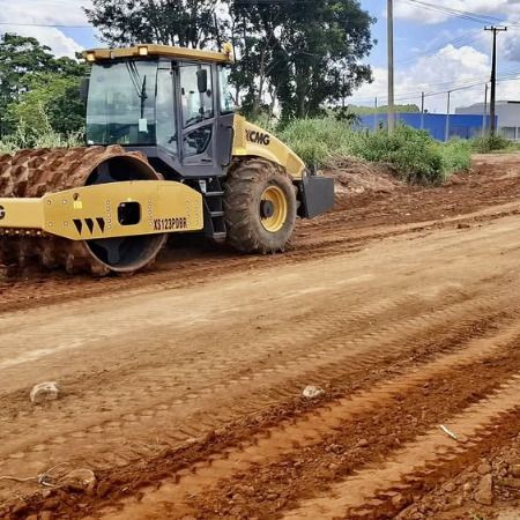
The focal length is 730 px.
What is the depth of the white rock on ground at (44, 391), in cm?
437.5
